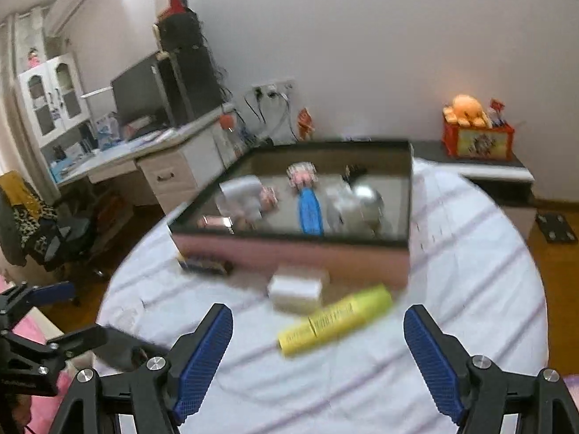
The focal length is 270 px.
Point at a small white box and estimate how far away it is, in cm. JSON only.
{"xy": [297, 289], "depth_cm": 24.4}
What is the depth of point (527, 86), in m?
0.901
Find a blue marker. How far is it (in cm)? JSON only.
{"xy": [309, 209], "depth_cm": 34.0}
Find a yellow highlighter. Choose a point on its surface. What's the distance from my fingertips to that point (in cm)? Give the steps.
Where the fingertips would meet: pixel (318, 313), depth: about 12.9 cm
Yellow highlighter: pixel (335, 320), depth: about 21.8 cm
Ahead = object depth - fingertip depth = 21.8 - 12.9 = 8.9 cm
Right of the fingertips: about 1.5 cm
Down from the fingertips: about 3.1 cm
Total distance = sqrt(ahead^2 + right^2 + down^2) = sqrt(8.9^2 + 1.5^2 + 3.1^2) = 9.5 cm
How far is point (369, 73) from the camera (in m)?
1.120
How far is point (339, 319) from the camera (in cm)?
21.7
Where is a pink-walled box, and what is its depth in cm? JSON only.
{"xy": [304, 254], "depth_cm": 25.3}
